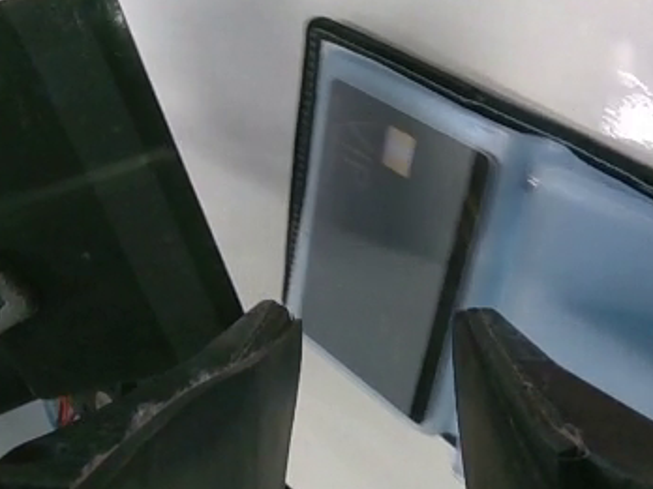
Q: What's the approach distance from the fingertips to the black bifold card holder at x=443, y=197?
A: Approximately 3.9 centimetres.
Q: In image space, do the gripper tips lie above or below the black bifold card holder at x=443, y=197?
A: In the frame, the gripper tips are below the black bifold card holder at x=443, y=197.
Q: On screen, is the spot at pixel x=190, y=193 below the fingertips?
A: No.
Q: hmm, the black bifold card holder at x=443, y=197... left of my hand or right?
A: The black bifold card holder at x=443, y=197? right.
